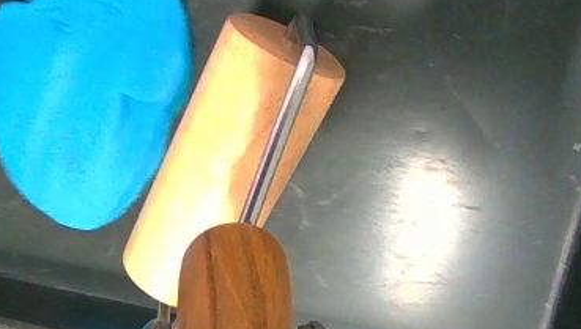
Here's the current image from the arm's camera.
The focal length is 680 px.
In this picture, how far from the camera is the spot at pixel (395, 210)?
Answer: Approximately 263 mm
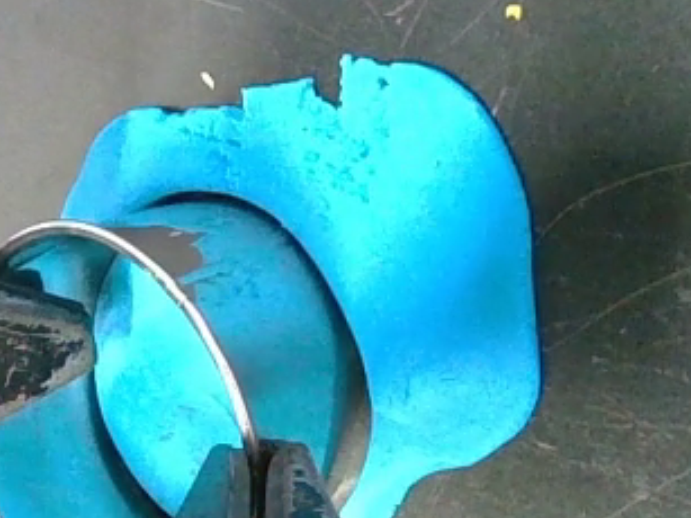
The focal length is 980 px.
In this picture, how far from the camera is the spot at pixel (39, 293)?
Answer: Approximately 164 mm
